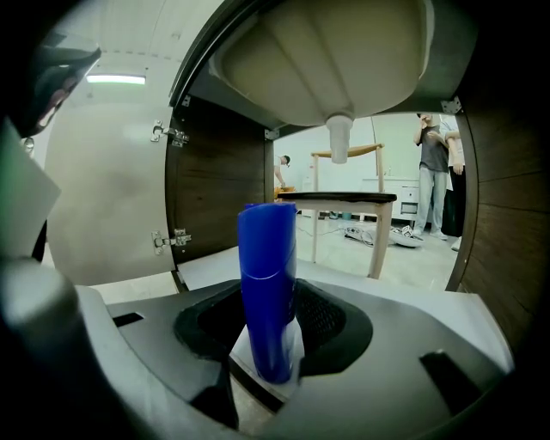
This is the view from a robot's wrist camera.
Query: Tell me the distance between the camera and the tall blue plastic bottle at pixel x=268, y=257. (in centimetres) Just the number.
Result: 7.2
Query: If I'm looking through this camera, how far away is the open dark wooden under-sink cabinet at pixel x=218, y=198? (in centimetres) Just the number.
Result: 38.9
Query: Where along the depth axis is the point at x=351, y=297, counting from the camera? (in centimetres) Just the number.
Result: 19.2
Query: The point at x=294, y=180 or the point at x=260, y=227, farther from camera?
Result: point at x=294, y=180
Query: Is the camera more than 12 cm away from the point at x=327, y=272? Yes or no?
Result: Yes.
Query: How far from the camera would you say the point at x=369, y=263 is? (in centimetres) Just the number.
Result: 67.7
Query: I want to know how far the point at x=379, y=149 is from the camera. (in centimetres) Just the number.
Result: 44.4
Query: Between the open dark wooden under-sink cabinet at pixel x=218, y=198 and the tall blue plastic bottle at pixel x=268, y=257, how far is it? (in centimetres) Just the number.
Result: 37.0
